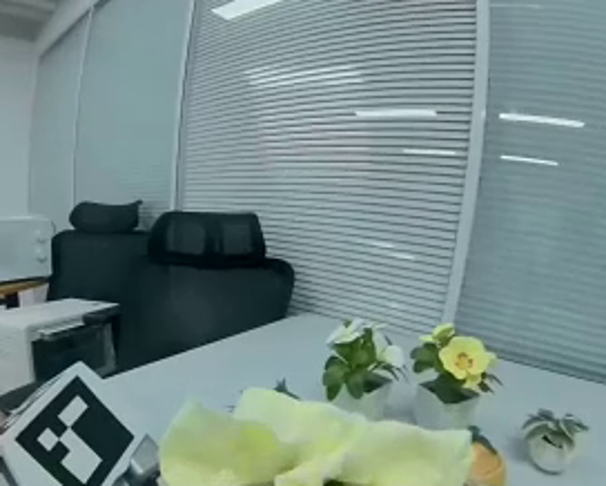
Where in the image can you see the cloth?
(306,464)

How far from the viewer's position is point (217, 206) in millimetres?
1254

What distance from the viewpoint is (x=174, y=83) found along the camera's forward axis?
1.398m

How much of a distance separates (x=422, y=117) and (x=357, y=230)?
13.82 inches

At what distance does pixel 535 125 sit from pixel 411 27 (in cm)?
42.8

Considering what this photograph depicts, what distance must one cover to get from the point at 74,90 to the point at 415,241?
237.7 cm

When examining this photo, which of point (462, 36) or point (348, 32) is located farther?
point (348, 32)

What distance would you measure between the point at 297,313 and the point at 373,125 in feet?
1.978

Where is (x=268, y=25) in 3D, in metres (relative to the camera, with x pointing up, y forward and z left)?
(0.770, 1.127, 0.119)

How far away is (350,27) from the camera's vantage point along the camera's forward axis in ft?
3.170

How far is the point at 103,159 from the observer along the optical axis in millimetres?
1741

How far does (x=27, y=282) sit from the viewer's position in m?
1.184

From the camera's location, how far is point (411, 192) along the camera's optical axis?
0.874 meters

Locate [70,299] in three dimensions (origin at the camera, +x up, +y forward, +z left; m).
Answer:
(-0.182, 1.113, 0.882)

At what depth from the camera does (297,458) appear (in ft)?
0.318

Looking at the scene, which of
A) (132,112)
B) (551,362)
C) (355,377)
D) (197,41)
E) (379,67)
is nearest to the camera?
(355,377)

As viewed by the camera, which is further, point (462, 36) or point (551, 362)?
point (462, 36)

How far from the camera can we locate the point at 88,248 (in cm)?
130.3
